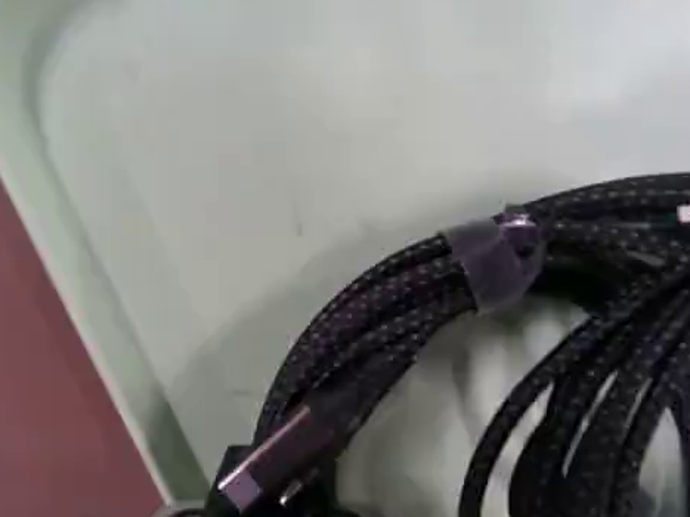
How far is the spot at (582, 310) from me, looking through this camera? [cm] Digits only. 16.8
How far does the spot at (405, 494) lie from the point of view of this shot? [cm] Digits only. 17.3
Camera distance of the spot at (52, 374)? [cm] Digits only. 16.1
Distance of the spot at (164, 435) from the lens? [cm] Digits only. 16.2
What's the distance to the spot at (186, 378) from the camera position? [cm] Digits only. 16.5
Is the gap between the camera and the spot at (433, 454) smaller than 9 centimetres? No.
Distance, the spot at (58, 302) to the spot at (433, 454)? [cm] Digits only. 11.9
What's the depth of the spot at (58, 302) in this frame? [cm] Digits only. 15.8
